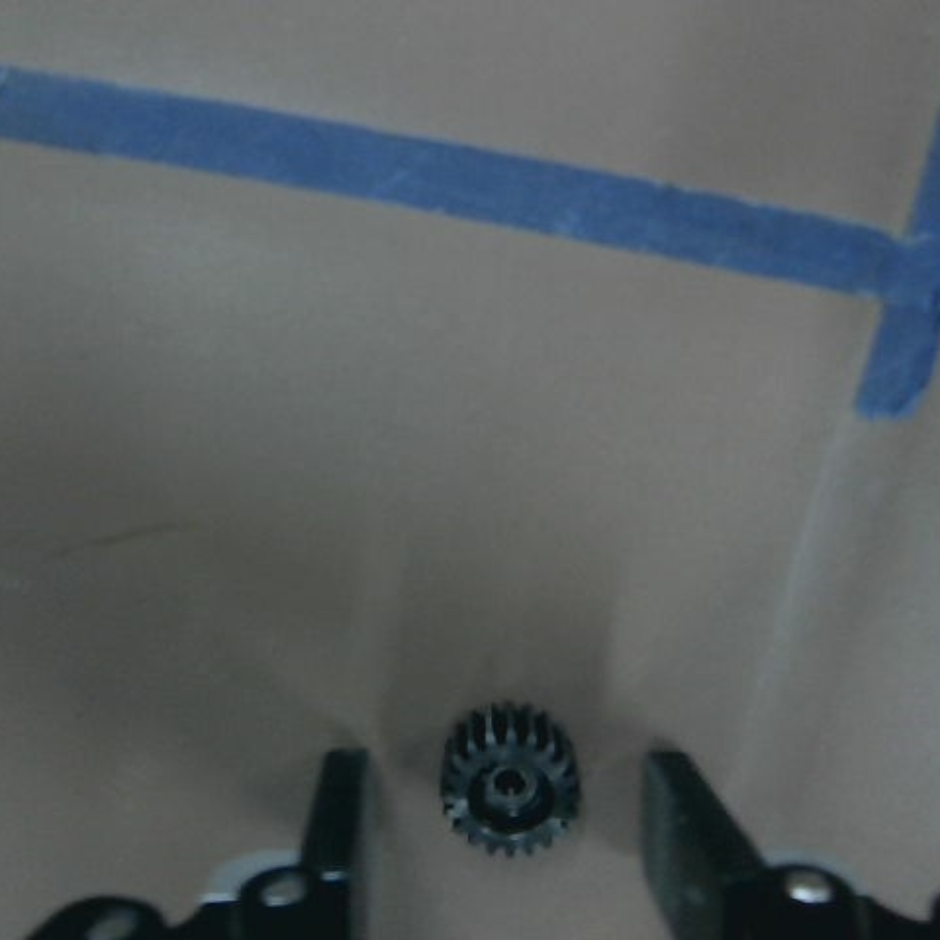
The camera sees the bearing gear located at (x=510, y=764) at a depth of 145 mm.
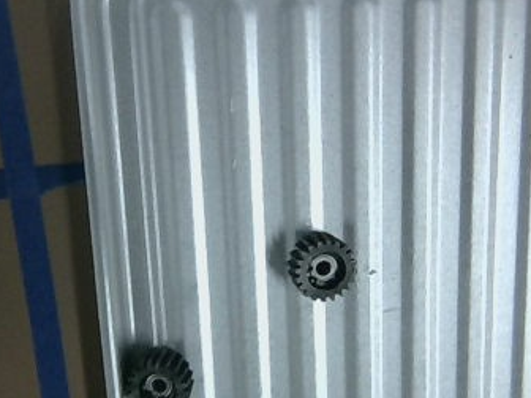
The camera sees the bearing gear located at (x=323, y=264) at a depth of 248 mm.
